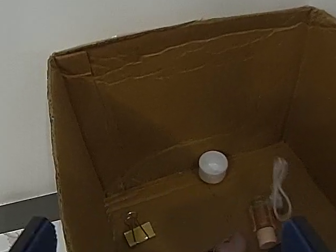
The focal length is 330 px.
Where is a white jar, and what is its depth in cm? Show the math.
Position in the image: (213, 166)
Edge pixels: (213, 150), (213, 184)
Apparent size = 184 - 150 = 34 px
True size ≈ 4.2 cm
Depth = focal length · true size / apparent size = 330 · 4.2 / 34 = 40.8 cm
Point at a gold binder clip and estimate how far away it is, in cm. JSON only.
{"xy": [139, 232], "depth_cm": 36.7}
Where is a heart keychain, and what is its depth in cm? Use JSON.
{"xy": [229, 251], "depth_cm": 33.3}
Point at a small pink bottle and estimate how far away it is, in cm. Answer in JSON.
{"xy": [261, 224], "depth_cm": 35.0}
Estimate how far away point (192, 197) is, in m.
0.403
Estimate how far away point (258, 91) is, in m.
0.378
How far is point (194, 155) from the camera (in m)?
0.417
